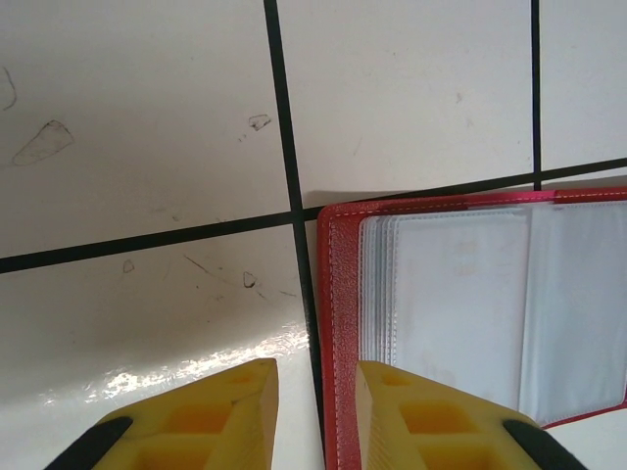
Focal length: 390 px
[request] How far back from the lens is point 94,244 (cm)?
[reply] About 10.7 centimeters
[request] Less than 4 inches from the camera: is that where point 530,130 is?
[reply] No
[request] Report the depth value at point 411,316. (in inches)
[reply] About 5.1 inches
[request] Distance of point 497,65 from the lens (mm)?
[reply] About 139 millimeters
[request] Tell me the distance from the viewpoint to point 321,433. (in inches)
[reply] About 5.4 inches
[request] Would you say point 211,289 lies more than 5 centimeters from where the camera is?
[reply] Yes
